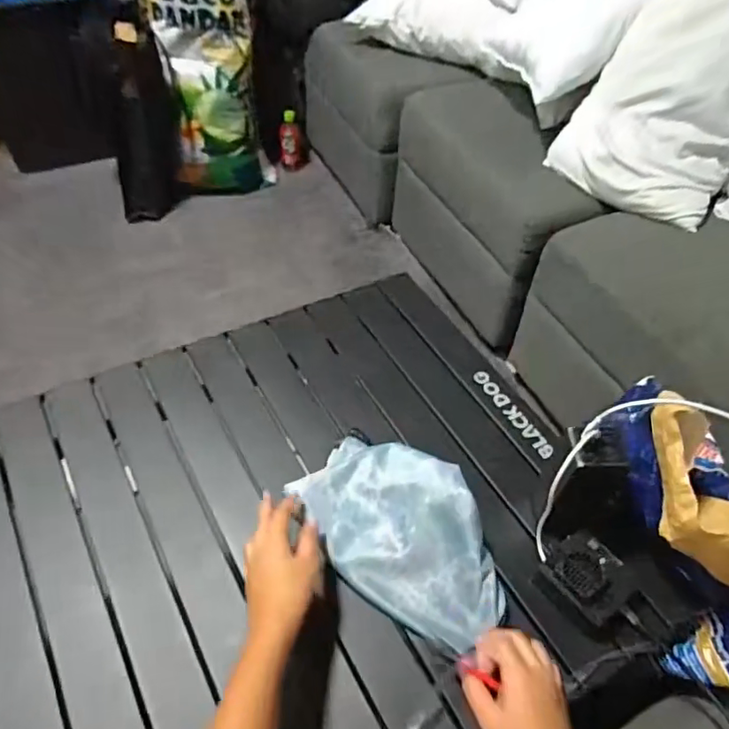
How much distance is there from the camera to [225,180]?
1.776 metres

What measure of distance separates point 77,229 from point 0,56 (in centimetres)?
52.4

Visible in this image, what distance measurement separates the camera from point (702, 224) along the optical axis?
1.035 metres

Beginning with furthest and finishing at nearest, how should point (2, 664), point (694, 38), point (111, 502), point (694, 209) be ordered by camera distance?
point (694, 209) → point (694, 38) → point (111, 502) → point (2, 664)

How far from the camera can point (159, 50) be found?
1.522 metres

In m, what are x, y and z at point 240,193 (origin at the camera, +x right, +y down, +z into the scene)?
(-0.377, -0.504, 1.824)

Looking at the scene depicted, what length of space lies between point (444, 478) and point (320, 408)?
0.219 meters

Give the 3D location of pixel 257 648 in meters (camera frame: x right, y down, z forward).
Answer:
(-0.080, 0.216, 0.399)

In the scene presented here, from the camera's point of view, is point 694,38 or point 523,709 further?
point 694,38

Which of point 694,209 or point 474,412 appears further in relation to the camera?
point 694,209

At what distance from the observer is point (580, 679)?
48.3cm

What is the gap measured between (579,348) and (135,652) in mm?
900

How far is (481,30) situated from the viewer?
143.0 cm

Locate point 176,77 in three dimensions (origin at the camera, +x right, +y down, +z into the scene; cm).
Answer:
(-48.1, -72.0, 158.2)

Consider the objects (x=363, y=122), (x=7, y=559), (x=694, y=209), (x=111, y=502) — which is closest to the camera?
(x=7, y=559)

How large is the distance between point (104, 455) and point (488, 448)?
45.2 centimetres

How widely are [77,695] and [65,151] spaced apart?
1964 millimetres

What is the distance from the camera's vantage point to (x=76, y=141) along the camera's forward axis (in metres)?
1.988

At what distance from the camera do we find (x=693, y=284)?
971 mm

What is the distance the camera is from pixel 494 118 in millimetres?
1332

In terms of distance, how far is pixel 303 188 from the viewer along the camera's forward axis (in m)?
1.862

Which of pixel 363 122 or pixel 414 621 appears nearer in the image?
pixel 414 621

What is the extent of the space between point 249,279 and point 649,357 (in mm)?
1169
